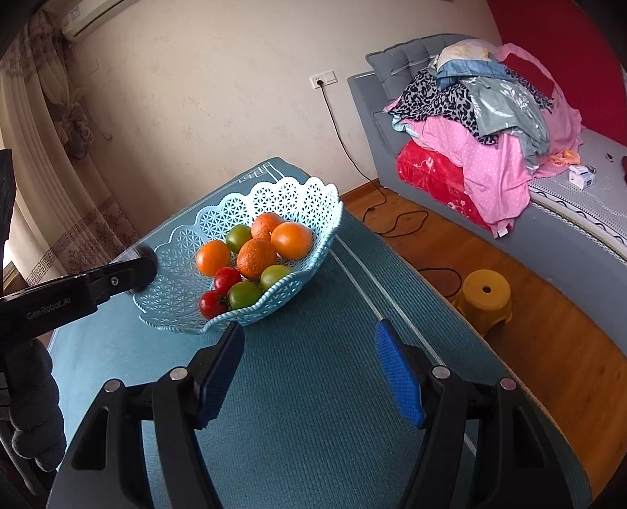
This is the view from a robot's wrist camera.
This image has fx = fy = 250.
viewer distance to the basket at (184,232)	27.2 centimeters.
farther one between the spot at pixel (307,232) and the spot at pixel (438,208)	The spot at pixel (438,208).
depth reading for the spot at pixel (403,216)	141.0 centimeters.
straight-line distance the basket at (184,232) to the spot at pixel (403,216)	135.2 centimeters.
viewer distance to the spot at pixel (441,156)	108.7 centimeters.
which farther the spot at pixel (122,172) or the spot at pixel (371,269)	The spot at pixel (122,172).
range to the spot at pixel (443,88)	88.5 centimeters.
